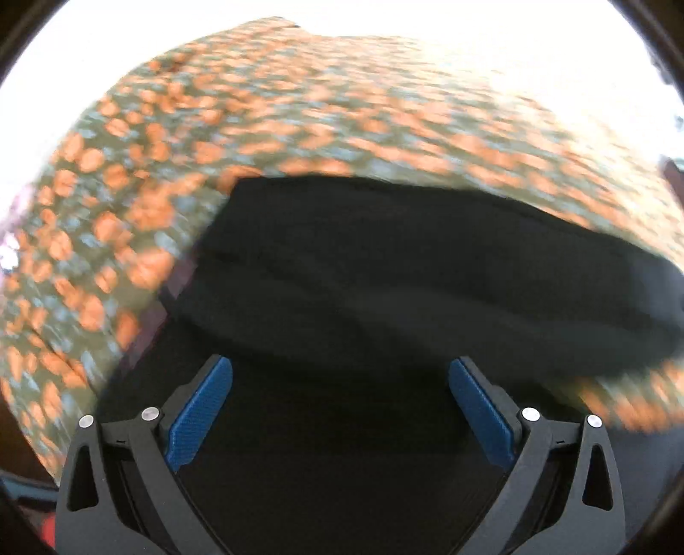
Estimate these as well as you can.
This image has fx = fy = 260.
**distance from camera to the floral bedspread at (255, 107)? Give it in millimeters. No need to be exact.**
436 mm.

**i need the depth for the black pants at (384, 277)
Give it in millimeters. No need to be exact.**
185 mm.

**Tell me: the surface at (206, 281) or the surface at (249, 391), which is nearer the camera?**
The surface at (249, 391).

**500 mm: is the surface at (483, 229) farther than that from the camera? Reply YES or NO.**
NO.

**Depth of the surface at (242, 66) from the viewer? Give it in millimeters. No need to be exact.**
566 mm.

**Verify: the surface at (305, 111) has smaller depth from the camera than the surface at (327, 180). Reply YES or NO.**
NO.

